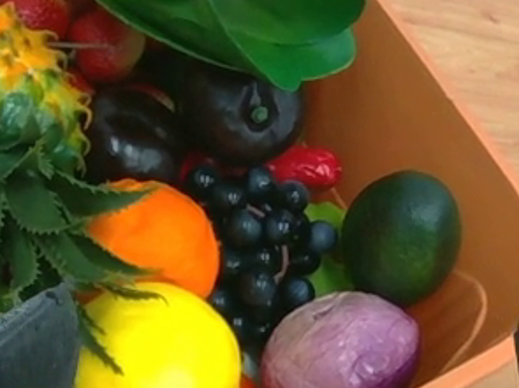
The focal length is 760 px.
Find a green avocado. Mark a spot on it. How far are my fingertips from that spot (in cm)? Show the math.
Where the fingertips would meet: pixel (296, 305), depth ≈ 14.9 cm
Green avocado: pixel (402, 225), depth ≈ 34.9 cm
Ahead = object depth - fingertip depth = 34.9 - 14.9 = 20.0 cm
Right of the fingertips ≈ 4.6 cm
Down from the fingertips ≈ -1.3 cm
Straight-line distance = √(ahead² + right² + down²) = √(20.0² + 4.6² + (-1.3)²) = 20.6 cm
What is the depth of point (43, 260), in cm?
26.2
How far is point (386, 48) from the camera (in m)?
0.402
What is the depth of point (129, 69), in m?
0.403
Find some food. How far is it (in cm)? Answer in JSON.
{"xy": [338, 359], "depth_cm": 32.1}
